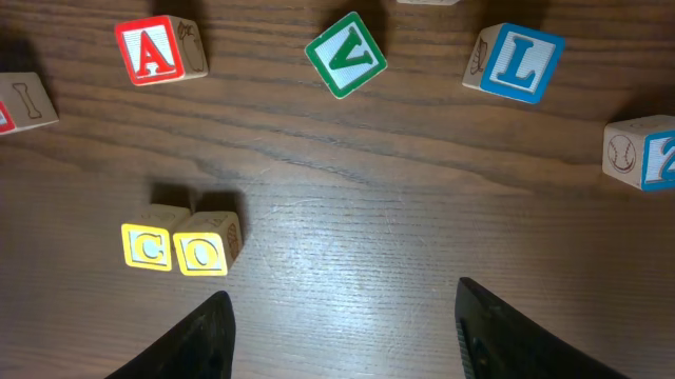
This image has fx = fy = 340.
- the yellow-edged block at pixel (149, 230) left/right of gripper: Left
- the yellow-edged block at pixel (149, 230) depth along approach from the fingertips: 100 mm
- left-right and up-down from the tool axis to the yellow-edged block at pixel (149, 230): Left: 110 mm / down: 35 mm
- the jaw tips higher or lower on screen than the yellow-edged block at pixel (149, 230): Lower
